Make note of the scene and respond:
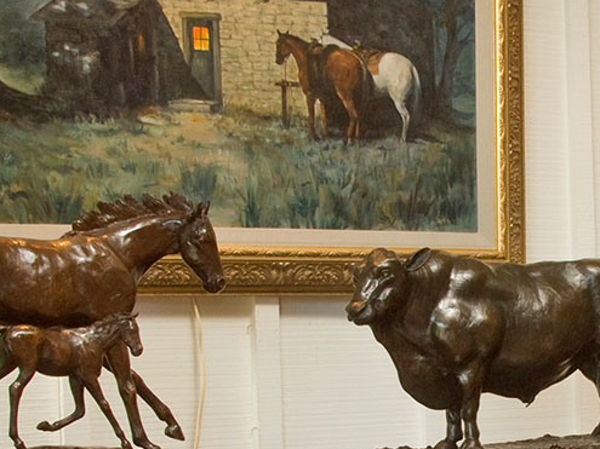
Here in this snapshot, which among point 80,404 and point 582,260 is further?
point 582,260

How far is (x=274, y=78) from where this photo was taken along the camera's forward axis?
2970 mm

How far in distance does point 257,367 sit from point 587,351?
27.3 inches

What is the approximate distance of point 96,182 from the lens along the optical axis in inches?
109

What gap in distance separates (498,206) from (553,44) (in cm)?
45

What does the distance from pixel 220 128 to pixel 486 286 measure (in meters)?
0.71

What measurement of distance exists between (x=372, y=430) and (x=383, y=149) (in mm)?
623

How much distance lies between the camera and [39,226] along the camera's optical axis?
270cm

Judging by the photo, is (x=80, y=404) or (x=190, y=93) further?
(x=190, y=93)

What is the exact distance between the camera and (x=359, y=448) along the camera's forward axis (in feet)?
10.0

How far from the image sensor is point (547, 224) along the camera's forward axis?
3.31 metres

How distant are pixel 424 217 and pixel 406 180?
0.09 m

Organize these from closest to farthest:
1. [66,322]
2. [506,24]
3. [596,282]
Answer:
[66,322] < [596,282] < [506,24]

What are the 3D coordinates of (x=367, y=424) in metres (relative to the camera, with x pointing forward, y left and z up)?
(3.08, -0.15, -0.44)

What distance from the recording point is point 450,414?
99.0 inches

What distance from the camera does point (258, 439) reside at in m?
2.93

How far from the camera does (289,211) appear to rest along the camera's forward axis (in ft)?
9.71

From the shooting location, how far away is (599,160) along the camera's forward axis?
338 cm

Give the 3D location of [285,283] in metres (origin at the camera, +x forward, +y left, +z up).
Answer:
(2.92, 0.03, -0.13)

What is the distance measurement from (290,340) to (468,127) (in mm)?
660

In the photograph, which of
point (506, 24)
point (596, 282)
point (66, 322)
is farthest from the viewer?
point (506, 24)

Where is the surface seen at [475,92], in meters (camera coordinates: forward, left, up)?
(3.21, -0.41, 0.31)

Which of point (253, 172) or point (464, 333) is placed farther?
point (253, 172)
